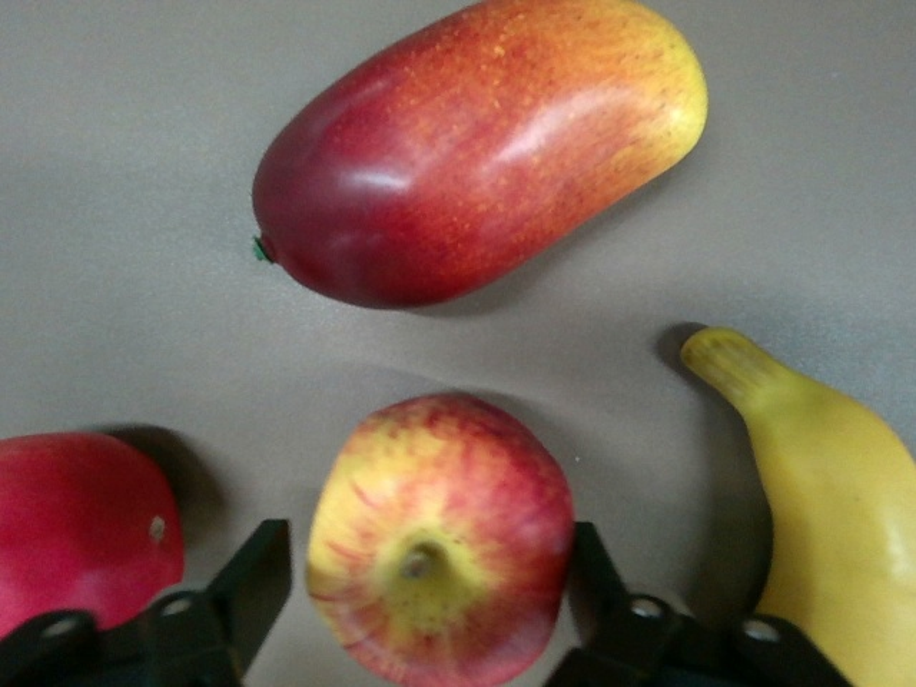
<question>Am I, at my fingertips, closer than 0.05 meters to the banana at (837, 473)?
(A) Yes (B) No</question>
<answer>B</answer>
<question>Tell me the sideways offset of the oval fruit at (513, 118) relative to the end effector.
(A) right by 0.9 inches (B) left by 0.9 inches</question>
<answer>A</answer>
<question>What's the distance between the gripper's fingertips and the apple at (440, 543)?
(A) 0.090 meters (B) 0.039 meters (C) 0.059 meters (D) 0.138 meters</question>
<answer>B</answer>
